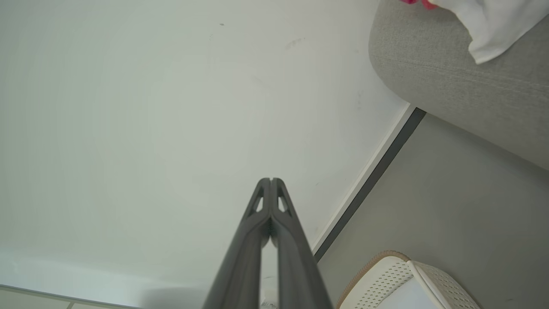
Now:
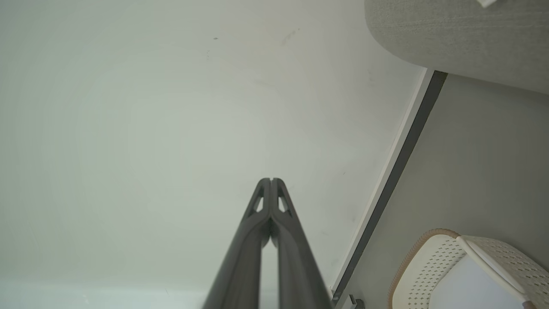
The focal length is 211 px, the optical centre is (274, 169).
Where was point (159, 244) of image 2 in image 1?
[112, 221]
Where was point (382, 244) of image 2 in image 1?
[338, 257]
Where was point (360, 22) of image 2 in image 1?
[361, 47]
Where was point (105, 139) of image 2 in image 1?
[76, 98]
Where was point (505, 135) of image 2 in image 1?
[463, 178]
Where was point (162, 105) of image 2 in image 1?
[149, 77]
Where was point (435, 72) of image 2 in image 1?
[416, 109]
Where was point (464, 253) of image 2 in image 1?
[410, 277]
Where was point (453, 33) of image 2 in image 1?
[444, 79]
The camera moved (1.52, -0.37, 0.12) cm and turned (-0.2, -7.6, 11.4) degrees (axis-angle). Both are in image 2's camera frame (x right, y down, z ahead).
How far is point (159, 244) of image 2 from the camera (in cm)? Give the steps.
Match in image 1: (112, 221)
Lens distortion: small
Corrected for the turn = (112, 221) rotated by (0.2, 7.6, -11.4) degrees = (164, 242)
Disparity in x = 164 - 159 = 5 px, too small to triangulate
Depth by eye: about 79.9 cm
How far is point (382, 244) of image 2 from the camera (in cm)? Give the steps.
Match in image 1: (338, 257)
Lens distortion: small
Corrected for the turn = (338, 257) rotated by (0.2, 7.6, -11.4) degrees = (387, 243)
Disparity in x = 387 - 382 = 5 px, too small to triangulate
Depth by eye: about 76.3 cm
